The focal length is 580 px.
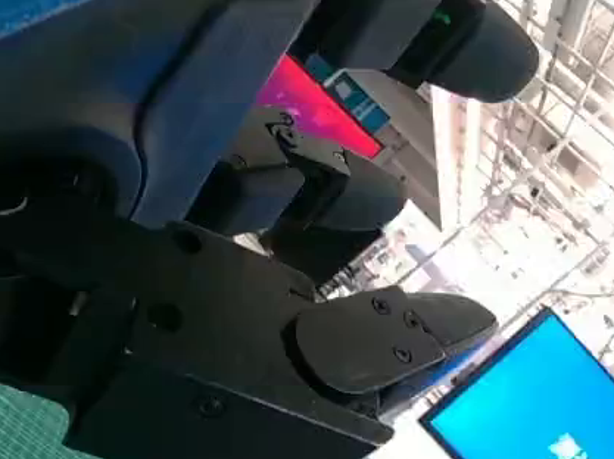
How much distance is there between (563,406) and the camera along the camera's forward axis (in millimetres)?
1149

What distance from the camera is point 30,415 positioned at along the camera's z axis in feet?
1.339

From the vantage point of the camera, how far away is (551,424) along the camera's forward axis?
45.13 inches

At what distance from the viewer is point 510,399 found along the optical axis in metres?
1.151

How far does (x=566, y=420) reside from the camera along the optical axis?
45.16 inches

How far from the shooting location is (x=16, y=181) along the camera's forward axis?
6.2cm
